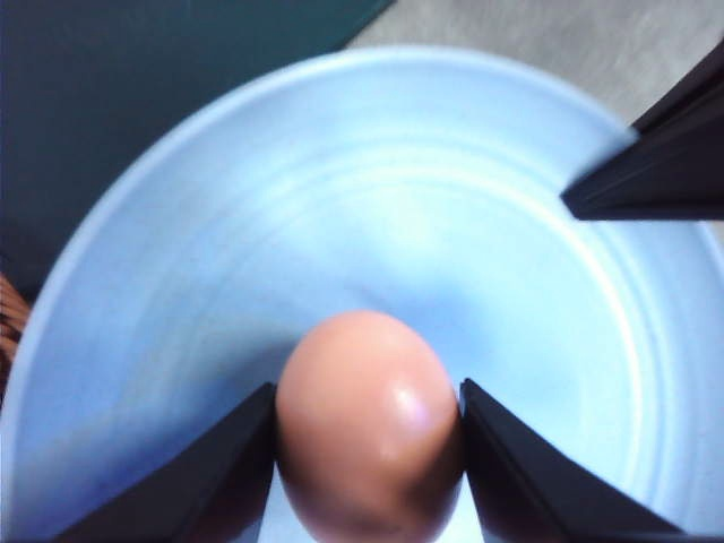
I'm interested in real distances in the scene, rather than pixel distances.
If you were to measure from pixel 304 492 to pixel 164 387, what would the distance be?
4.6 centimetres

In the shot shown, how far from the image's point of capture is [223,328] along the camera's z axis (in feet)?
0.448

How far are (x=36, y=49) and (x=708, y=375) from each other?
32.2cm

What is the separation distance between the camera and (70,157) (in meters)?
0.243

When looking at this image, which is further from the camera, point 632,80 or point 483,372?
point 632,80

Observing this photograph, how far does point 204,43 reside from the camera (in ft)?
0.881

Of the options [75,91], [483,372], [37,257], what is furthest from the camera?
[75,91]

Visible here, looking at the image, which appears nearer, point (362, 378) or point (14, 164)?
point (362, 378)

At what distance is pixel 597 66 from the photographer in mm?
296

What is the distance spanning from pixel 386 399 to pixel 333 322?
0.024 meters

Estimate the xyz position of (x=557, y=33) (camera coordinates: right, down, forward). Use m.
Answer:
(0.104, -0.138, 0.299)

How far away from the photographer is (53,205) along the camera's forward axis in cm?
23.5

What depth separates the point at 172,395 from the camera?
5.03 inches

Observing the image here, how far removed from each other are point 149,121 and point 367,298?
0.557ft

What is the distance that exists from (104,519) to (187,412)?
0.199 feet

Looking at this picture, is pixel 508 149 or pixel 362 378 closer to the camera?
pixel 362 378

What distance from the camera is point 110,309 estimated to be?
0.381 feet

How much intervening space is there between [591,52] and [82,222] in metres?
0.285

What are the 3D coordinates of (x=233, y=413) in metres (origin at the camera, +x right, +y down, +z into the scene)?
(-0.029, 0.029, 0.106)

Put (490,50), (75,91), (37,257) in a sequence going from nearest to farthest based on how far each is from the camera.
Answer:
(37,257) < (75,91) < (490,50)

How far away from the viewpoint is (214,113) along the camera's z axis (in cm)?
12.3

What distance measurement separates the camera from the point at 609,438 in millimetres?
156

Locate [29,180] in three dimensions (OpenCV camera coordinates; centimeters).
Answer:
(-15.9, -4.2, 23.7)
